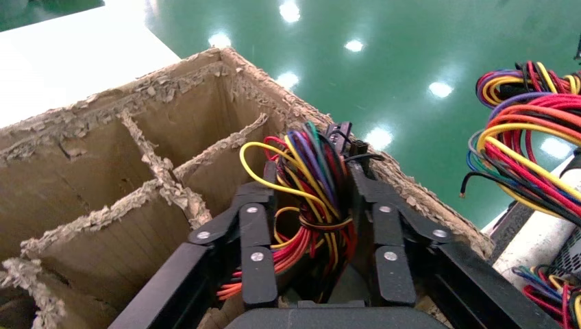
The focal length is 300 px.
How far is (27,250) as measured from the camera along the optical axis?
0.167m

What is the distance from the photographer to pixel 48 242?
0.172 metres

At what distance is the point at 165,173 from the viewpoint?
206 millimetres

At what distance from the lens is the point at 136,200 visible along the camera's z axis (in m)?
0.194
